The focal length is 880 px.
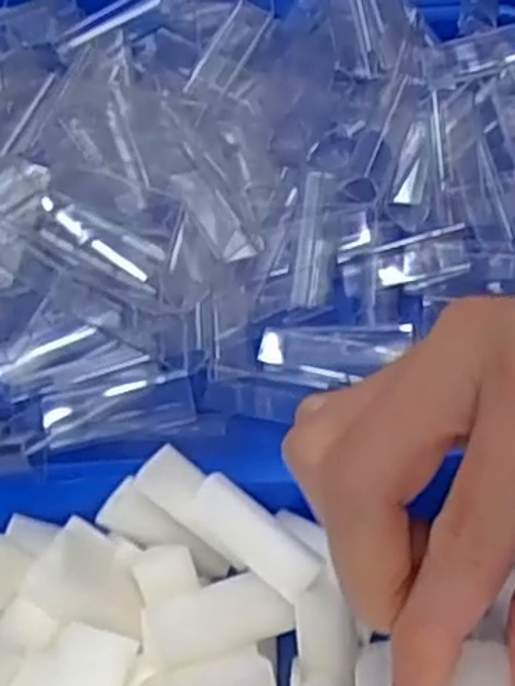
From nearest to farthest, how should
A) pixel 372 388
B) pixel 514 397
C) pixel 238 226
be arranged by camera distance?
pixel 514 397, pixel 372 388, pixel 238 226

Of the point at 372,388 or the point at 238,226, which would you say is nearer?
the point at 372,388

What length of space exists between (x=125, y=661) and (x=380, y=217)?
18.1 cm

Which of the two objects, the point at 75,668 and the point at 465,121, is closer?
the point at 75,668

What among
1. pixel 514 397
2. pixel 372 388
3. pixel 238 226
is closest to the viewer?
pixel 514 397

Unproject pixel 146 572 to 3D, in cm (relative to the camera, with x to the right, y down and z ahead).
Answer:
(-3.3, 7.1, 29.2)

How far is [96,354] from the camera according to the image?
0.355m

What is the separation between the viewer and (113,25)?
0.406 m

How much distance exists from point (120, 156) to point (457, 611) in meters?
0.240

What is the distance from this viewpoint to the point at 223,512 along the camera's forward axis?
0.933 ft

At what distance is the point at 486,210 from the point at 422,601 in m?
0.220

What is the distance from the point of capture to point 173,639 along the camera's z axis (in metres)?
0.275

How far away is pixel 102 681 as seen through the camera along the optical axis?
0.924ft

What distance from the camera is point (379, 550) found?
0.650 feet

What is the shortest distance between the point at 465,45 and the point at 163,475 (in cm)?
22.0

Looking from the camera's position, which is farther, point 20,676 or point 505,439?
point 20,676

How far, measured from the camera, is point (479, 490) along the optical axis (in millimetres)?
193

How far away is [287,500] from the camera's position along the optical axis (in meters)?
0.314

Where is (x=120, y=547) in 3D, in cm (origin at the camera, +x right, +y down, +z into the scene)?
(-4.3, 6.5, 29.9)

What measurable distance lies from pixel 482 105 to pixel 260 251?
123 millimetres

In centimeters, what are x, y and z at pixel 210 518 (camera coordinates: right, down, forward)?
(-1.4, 5.4, 28.6)

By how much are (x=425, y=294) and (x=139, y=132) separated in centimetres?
13.4

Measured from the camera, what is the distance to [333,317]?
1.177 feet
